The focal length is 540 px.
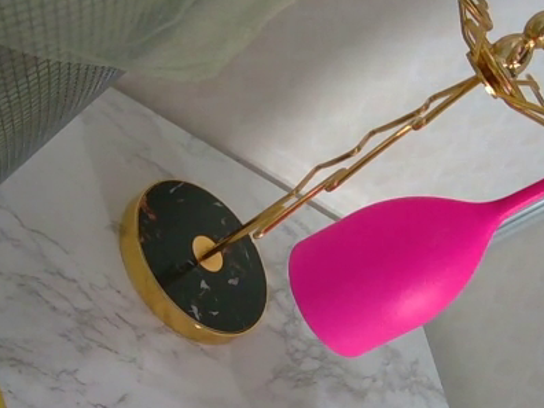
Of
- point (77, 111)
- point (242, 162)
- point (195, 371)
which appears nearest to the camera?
point (77, 111)

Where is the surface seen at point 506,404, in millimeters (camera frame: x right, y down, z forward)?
(332, 284, 740)

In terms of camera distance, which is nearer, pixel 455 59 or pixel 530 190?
pixel 530 190

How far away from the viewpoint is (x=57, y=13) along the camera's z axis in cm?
14.2

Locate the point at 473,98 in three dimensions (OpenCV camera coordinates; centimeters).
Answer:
(23.5, -12.3, 63.8)

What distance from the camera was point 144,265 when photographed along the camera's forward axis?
0.41 meters

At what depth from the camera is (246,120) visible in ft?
2.01

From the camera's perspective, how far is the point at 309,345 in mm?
556

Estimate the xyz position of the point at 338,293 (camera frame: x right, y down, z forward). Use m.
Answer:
(0.037, 0.050, 0.299)

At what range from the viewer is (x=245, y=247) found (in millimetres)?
522

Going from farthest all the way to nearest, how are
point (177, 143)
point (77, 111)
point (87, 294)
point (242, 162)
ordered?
point (242, 162), point (177, 143), point (87, 294), point (77, 111)

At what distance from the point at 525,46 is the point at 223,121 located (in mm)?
349

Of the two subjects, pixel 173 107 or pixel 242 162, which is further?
pixel 242 162

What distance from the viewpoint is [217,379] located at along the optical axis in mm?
431

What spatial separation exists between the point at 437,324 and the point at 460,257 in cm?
62.2

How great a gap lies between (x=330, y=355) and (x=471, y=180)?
0.36m

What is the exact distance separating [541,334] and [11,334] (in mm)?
698

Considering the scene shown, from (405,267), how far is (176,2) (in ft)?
0.61

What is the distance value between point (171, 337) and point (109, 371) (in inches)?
2.65

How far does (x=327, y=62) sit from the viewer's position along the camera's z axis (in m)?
0.57

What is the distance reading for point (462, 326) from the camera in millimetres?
830

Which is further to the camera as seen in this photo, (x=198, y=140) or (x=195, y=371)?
(x=198, y=140)

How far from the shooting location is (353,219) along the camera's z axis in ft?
1.03
